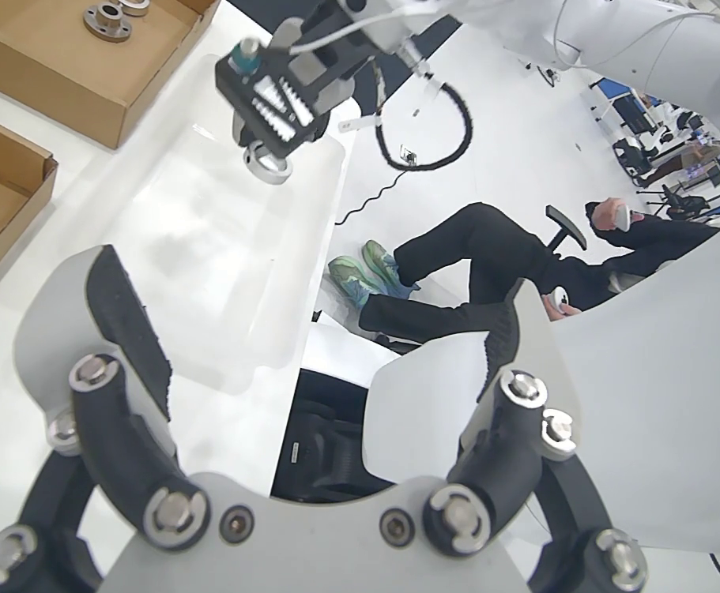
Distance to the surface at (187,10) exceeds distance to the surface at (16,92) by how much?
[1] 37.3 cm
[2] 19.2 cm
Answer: 2
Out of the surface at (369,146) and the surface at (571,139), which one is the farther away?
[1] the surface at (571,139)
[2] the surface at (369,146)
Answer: 1
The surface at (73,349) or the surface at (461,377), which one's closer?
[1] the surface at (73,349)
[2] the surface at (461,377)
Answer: 1
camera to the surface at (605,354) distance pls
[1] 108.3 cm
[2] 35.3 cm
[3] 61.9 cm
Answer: 2
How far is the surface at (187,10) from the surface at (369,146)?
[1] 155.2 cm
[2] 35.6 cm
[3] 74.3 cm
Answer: 1
